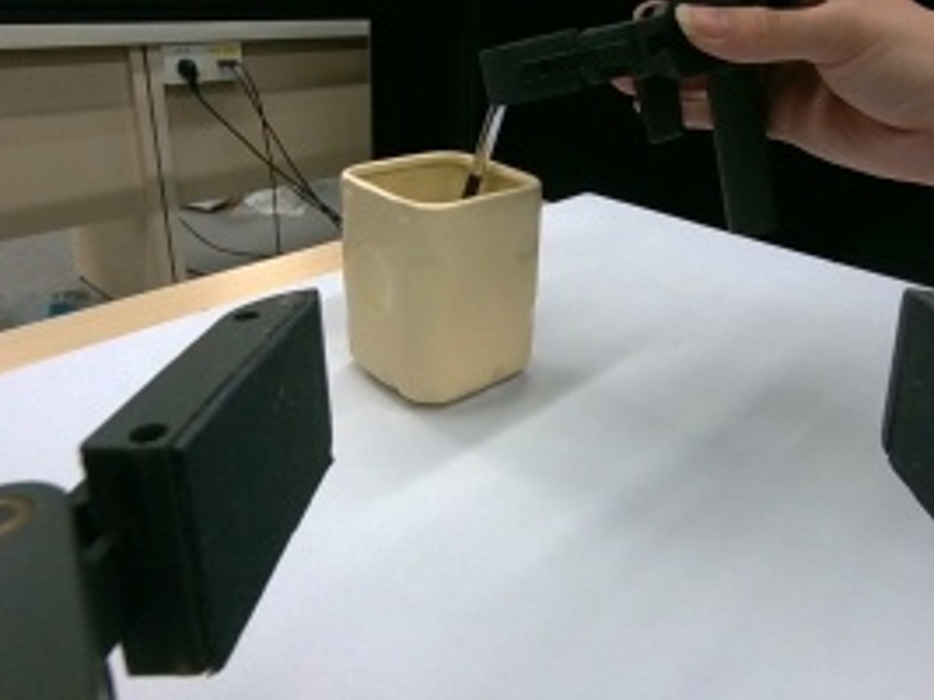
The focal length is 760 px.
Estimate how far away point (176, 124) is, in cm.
157.1
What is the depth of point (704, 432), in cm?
38.2
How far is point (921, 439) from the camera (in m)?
0.097
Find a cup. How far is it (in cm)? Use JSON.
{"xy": [439, 246], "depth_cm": 34.3}
